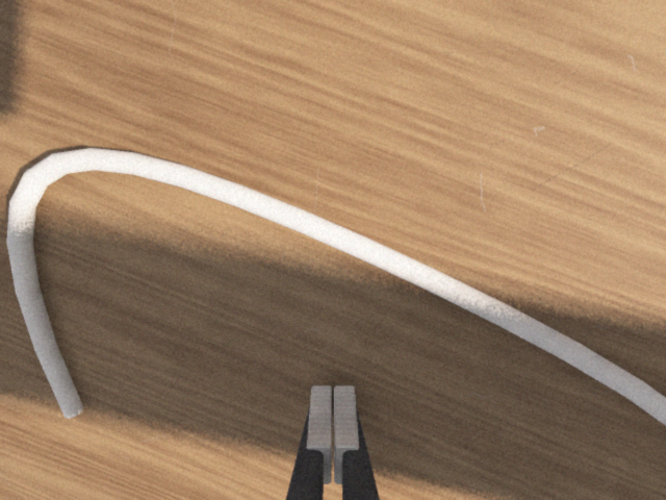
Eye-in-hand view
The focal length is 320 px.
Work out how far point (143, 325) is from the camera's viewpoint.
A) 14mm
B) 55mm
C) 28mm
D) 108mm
D)
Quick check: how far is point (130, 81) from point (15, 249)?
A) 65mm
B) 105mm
A)
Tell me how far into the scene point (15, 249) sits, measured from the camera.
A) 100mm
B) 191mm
A)
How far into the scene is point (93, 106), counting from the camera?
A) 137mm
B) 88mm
B)
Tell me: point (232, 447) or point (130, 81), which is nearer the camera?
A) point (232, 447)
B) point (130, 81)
B)
